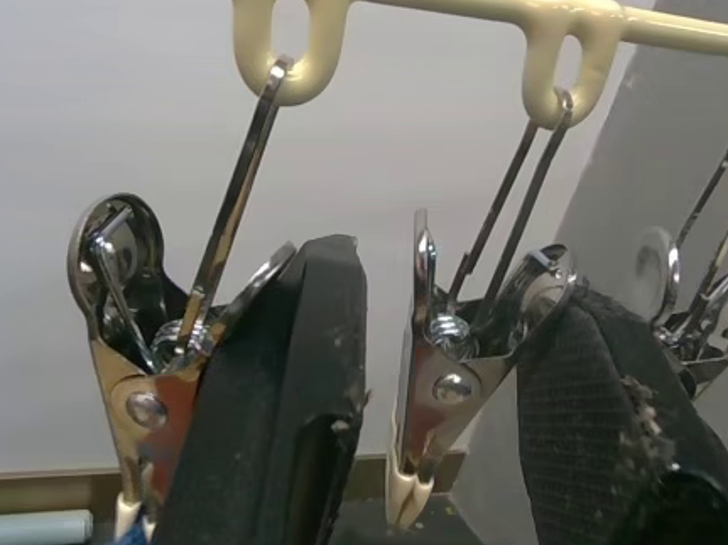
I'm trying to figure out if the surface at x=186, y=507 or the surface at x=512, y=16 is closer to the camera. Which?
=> the surface at x=186, y=507
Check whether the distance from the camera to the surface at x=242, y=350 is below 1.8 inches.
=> no
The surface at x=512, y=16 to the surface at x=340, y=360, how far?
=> about 2.5 inches
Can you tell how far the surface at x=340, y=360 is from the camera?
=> about 2.8 inches
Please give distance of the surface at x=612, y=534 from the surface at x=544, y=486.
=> about 0.5 inches
